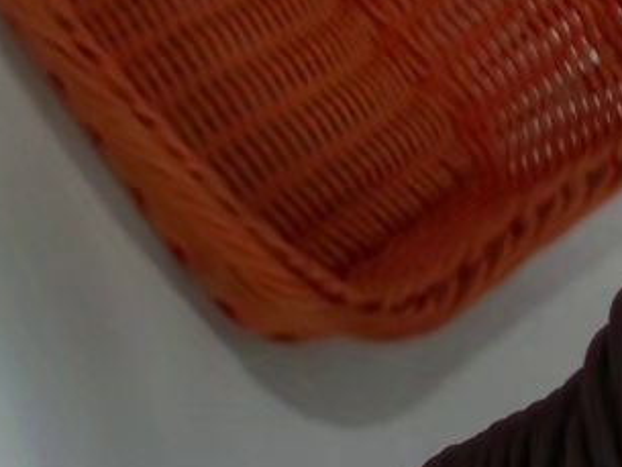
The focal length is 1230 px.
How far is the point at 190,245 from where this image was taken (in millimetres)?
379

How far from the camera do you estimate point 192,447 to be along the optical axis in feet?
1.280

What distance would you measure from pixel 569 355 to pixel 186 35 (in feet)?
0.595

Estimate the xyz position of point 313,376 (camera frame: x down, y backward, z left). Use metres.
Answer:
(0.048, -0.418, 0.000)

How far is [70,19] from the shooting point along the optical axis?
0.345 meters

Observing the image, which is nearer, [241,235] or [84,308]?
[241,235]

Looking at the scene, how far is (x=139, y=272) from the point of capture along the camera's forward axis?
0.409 metres

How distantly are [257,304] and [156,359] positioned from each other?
50 millimetres

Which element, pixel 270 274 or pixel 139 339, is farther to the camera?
pixel 139 339

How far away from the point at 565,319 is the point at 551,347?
0.014 m

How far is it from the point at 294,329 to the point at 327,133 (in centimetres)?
9.2

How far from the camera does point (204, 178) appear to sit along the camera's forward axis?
0.335 meters

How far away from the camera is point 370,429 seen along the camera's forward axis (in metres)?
0.418

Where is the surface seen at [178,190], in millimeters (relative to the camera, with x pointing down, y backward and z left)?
(-11, -331, 36)

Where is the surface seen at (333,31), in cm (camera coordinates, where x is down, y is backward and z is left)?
(-7.7, -47.1, -0.9)

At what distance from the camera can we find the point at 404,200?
0.445 metres

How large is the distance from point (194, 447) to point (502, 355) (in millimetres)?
123

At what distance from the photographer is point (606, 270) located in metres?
0.488

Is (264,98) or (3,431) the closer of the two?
(3,431)

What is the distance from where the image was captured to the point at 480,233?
357 mm

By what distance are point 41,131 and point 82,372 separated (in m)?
0.087
